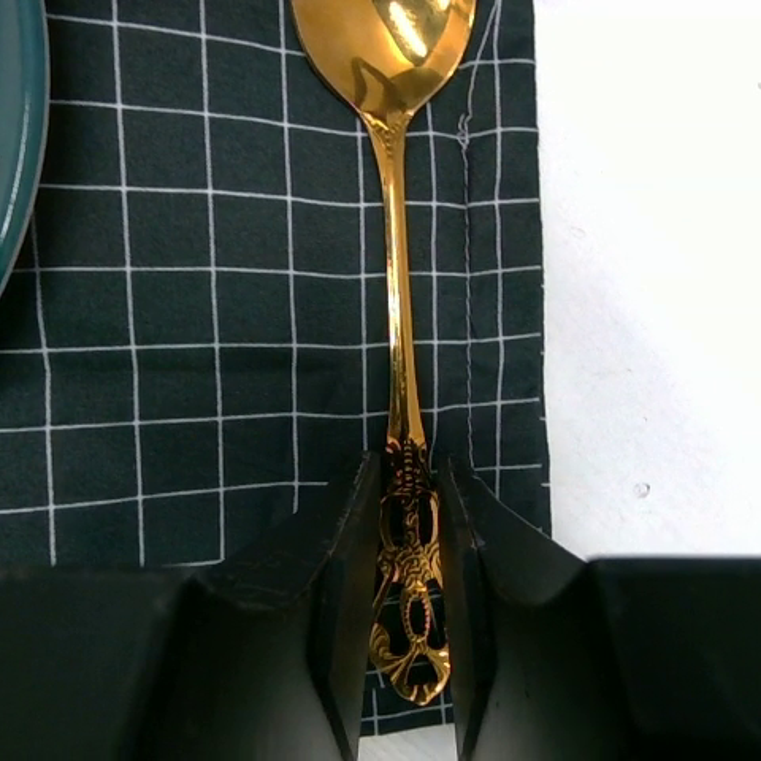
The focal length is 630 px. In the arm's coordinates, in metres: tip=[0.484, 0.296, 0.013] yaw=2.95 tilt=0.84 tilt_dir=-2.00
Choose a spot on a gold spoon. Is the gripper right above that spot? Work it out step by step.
Gold spoon: pixel (386, 54)
Going straight down, the gripper lands at: (406, 465)
Error right in the image ≈ -0.006 m
Error up in the image ≈ 0.093 m
Image right, in the arm's axes = (cos(yaw), sin(yaw)) = (cos(2.95), sin(2.95)) = (-0.982, 0.190)
Image up, in the arm's axes = (-sin(yaw), cos(yaw)) = (-0.190, -0.982)
Move = error right × image right + error up × image up = -0.006 × (-0.982, 0.190) + 0.093 × (-0.190, -0.982) = (-0.012, -0.092) m
Goal = tip + move = (0.484, 0.296) + (-0.012, -0.092) = (0.472, 0.204) m
Length of the move = √((-0.012)² + (-0.092)²) = 0.093 m
Lined up (within 0.02 m)? 0.093 ≥ 0.02, so no
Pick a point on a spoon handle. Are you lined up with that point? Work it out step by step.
Spoon handle: pixel (409, 547)
Going straight down, the gripper lands at: (406, 465)
Error right in the image ≈ 0.000 m
Error up in the image ≈ -0.018 m
Image right, in the arm's axes = (cos(yaw), sin(yaw)) = (cos(2.95), sin(2.95)) = (-0.982, 0.190)
Image up, in the arm's axes = (-sin(yaw), cos(yaw)) = (-0.190, -0.982)
Move = error right × image right + error up × image up = 0.000 × (-0.982, 0.190) + (-0.018) × (-0.190, -0.982) = (0.003, 0.018) m
Goal = tip + move = (0.484, 0.296) + (0.003, 0.018) = (0.487, 0.314) m
Length of the move = √(0.003² + 0.018²) = 0.018 m
Lined up (within 0.02 m)? 0.018 < 0.02, so yes
